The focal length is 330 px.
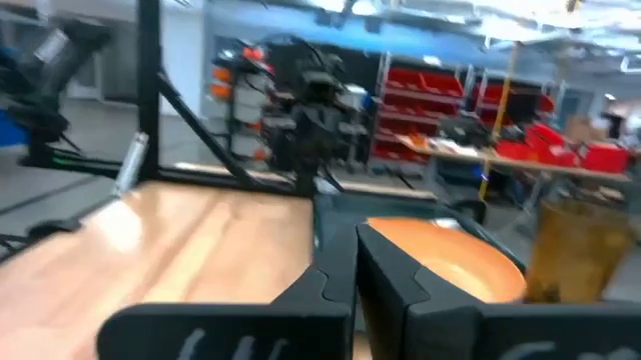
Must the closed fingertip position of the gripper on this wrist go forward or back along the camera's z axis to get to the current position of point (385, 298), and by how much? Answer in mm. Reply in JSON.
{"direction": "back", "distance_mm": 38}

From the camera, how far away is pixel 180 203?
61.7cm

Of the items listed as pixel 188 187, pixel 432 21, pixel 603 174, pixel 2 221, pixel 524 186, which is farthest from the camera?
pixel 432 21

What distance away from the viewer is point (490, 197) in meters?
3.700

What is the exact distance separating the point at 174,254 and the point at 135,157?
321 mm

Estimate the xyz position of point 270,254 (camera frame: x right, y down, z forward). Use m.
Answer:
(-0.076, 0.107, 0.480)

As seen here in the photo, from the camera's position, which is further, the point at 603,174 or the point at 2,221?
the point at 603,174

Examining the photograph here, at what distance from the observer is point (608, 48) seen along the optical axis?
13.139 ft

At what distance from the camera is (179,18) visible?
13.197ft

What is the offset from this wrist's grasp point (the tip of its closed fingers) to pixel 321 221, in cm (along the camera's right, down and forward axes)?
(-1.3, 5.6, 51.0)

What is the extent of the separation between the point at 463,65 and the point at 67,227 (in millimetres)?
4406

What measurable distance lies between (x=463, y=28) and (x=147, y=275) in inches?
182.77

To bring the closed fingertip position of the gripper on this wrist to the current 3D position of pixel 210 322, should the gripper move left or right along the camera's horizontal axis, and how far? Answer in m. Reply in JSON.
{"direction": "left", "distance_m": 0.023}

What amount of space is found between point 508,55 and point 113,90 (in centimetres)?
506.4

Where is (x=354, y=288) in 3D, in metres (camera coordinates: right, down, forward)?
(0.006, 0.022, 0.066)

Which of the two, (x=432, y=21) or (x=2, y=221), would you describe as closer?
(x=2, y=221)

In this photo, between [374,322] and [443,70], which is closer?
[374,322]

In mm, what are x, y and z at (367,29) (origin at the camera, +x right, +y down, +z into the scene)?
(552, -1892, 4012)

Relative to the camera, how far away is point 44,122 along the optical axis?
673 millimetres

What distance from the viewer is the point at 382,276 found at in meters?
0.073

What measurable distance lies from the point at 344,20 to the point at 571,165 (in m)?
2.911

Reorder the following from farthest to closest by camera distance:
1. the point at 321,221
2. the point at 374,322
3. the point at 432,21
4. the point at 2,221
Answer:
the point at 432,21, the point at 2,221, the point at 321,221, the point at 374,322

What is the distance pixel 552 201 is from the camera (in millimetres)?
391

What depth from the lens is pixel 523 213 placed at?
3382 mm

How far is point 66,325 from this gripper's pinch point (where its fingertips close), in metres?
0.336

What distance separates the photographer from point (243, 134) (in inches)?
114.79

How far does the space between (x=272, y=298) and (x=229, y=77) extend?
2542 millimetres
